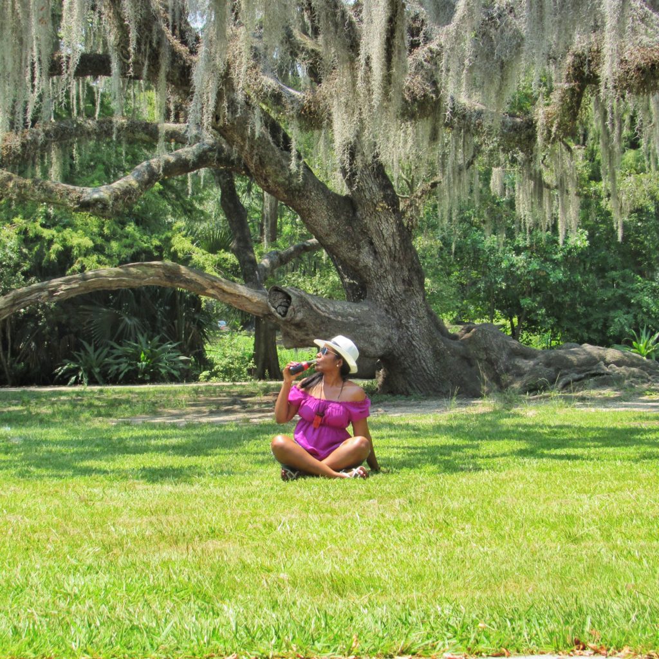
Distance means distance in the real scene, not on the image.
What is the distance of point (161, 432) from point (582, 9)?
6944 mm

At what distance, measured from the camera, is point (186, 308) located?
74.2 ft

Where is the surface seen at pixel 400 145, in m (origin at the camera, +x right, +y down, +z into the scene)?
(1.07, -2.76, 12.12)

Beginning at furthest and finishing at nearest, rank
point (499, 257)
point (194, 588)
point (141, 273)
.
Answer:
1. point (499, 257)
2. point (141, 273)
3. point (194, 588)

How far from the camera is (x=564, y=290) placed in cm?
2148

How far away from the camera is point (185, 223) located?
20.0 meters

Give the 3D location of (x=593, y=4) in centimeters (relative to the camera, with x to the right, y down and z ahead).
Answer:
(301, -370, 921)

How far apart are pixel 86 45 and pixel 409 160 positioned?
520cm

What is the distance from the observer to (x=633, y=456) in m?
6.78

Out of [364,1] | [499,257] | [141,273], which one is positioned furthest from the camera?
[499,257]

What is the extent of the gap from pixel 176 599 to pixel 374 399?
10579 mm

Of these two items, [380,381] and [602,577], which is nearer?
[602,577]

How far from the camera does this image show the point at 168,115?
15023 mm

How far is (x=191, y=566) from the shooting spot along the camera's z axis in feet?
11.8

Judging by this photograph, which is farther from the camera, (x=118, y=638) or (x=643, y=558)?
(x=643, y=558)

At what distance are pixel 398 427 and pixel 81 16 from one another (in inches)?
232

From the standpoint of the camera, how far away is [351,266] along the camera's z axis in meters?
13.5

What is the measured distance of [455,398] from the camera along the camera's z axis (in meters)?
12.8

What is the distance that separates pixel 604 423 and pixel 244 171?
713 cm

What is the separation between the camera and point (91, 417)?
11.7 metres

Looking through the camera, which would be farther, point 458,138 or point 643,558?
point 458,138

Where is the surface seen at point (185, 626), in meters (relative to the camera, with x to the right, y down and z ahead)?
(-0.51, 1.06, 2.87)

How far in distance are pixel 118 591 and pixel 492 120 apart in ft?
30.2
